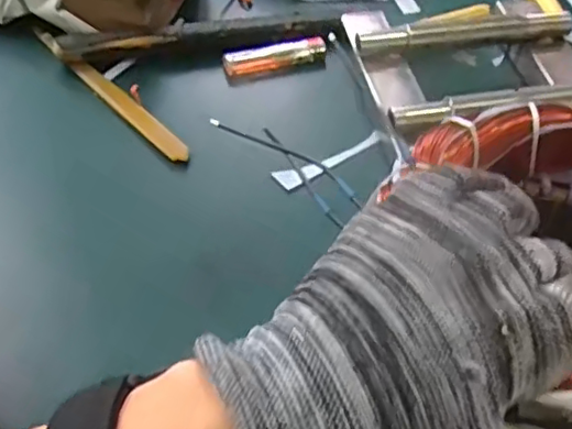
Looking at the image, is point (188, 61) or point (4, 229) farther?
point (188, 61)

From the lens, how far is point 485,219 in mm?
208

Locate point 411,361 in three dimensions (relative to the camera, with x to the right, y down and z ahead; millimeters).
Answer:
(34, 40, 183)

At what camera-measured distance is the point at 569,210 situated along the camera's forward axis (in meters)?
0.293

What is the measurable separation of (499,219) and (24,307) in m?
0.333

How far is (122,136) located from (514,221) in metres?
0.376

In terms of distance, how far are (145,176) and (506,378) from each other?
1.251ft

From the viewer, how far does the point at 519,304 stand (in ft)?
0.598

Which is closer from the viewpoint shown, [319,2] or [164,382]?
[164,382]

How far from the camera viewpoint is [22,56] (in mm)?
585

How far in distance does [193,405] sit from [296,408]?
0.032 meters

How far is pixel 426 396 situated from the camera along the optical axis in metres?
0.182

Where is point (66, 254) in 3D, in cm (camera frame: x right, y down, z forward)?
(-15.5, 2.8, 48.2)

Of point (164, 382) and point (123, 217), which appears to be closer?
point (164, 382)

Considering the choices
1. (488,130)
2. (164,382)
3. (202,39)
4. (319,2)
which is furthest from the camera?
(319,2)

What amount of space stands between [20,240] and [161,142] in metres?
0.120

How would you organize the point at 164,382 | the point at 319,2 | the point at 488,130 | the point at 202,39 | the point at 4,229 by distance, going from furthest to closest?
the point at 319,2, the point at 202,39, the point at 4,229, the point at 488,130, the point at 164,382

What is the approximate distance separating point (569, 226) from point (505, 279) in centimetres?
12.7

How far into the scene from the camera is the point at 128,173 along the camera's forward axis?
517mm

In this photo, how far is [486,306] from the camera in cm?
18.2

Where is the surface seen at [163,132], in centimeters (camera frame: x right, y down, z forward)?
(-9.1, -6.1, 50.6)

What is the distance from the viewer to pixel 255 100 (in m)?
0.559

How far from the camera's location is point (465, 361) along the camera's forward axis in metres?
0.180
